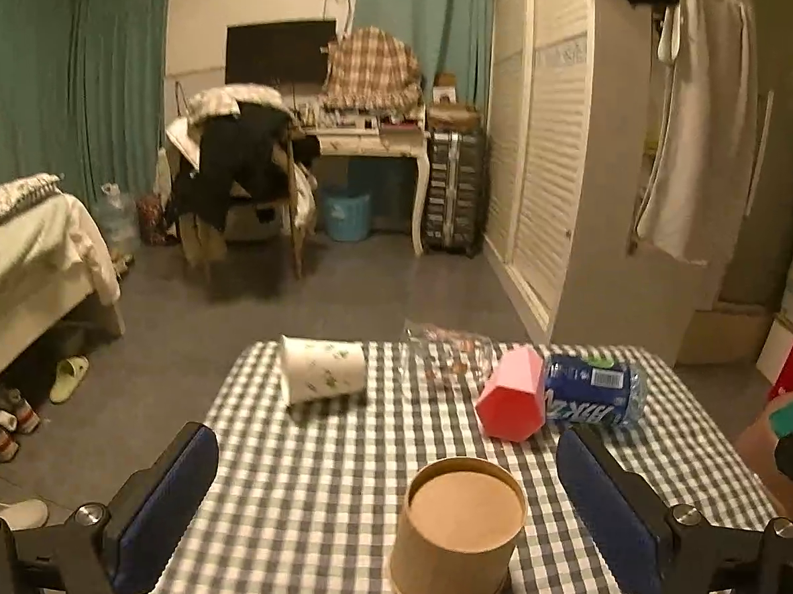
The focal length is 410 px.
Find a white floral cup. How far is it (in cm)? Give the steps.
Location: (323, 369)
Endpoints: (281, 373), (365, 366)
Apparent span = sqrt((365 - 281)**2 + (373 - 366)**2) = 84 px
Physical span ~ 8.6 cm
Distance from the camera = focal length * physical span / apparent span = 410 * 8.6 / 84 = 42.0 cm
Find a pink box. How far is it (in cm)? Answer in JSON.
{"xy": [510, 404], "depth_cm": 36.6}
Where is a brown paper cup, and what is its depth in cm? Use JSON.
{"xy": [457, 536], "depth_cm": 20.3}
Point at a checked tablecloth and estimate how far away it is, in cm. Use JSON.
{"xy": [295, 508], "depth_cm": 30.4}
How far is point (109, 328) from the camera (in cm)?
141.8
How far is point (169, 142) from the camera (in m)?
1.54
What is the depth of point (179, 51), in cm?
224.0
